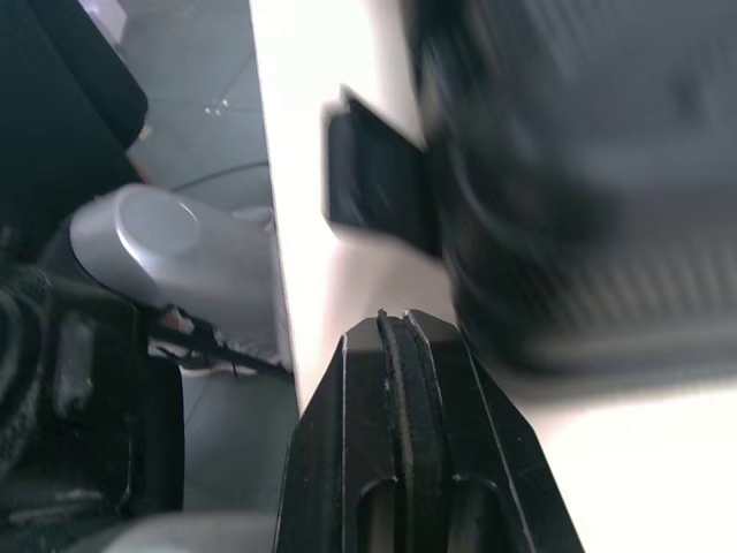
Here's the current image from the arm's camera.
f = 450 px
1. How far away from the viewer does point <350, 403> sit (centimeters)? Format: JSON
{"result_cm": 6.3}
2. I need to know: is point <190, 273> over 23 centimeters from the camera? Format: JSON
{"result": true}
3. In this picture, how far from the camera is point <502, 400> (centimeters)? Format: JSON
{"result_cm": 6.6}
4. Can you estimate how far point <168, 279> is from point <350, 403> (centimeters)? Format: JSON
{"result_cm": 31.7}
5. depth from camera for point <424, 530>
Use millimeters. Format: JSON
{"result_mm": 56}
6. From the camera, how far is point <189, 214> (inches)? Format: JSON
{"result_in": 14.4}
